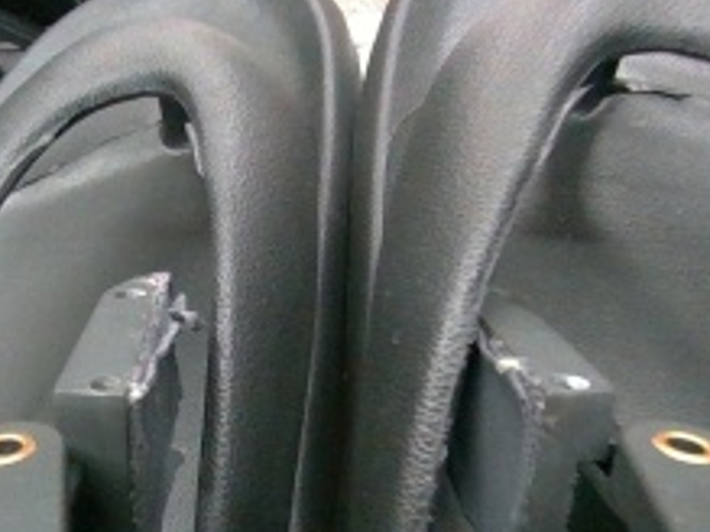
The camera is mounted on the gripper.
Of the two, point 513,420 and point 698,416, the one nearest the camera is point 513,420.
Of the two, point 617,261 and point 455,338, the one nearest the camera is point 455,338.
Of the two, point 607,196 and point 568,313, the one nearest the camera is point 568,313.
The 3D distance between point 513,420 and point 455,338 comes to 0.011 metres.
The actual distance between point 698,416 and point 568,313 is close to 0.023 metres.
The distance between the lens and point 643,355 is 0.117 metres.
